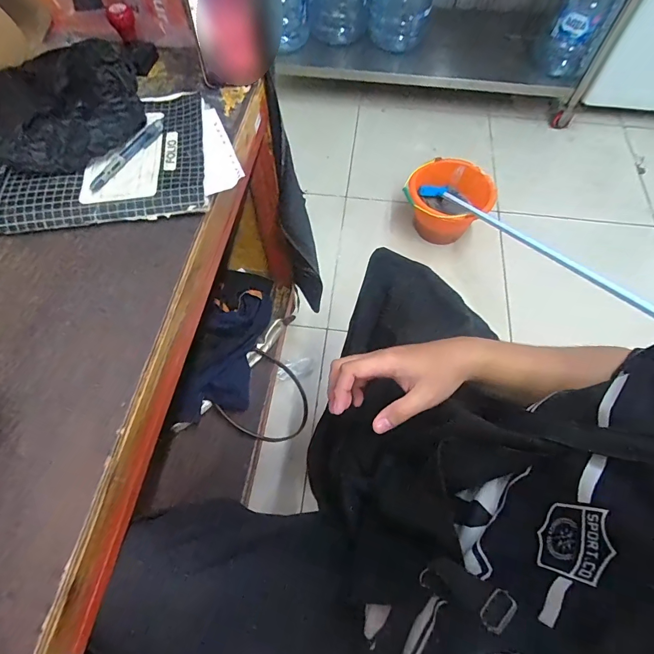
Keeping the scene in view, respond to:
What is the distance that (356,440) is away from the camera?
0.50 metres

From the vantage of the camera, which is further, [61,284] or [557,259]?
[557,259]

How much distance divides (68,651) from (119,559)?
2.87 inches

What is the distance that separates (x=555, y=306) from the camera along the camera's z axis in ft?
3.83

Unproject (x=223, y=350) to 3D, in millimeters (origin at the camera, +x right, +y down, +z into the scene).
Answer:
(-254, 57, 952)

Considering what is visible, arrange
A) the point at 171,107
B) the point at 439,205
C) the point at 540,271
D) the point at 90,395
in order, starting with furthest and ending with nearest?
the point at 439,205
the point at 540,271
the point at 171,107
the point at 90,395

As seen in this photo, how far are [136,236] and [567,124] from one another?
75.53 inches

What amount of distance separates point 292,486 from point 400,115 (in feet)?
5.50

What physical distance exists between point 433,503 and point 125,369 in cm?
31.8

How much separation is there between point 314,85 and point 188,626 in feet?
6.39

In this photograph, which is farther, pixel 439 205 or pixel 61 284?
pixel 439 205

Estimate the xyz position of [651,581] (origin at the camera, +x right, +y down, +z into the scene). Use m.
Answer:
(0.171, 0.134, 0.204)

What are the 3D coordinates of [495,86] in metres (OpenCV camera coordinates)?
(0.683, -0.974, 1.565)

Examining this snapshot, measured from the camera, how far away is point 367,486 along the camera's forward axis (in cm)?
44.3

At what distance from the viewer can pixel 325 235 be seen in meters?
1.46

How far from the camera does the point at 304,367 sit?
1.14 metres

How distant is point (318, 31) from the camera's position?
1.67m

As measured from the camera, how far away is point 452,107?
1.71 meters

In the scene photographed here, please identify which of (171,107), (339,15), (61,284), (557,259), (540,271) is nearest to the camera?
(61,284)

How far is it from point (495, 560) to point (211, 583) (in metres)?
0.28

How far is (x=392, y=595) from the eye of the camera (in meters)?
0.33

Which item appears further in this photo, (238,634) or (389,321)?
(389,321)

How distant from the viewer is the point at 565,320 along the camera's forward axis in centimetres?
118.3
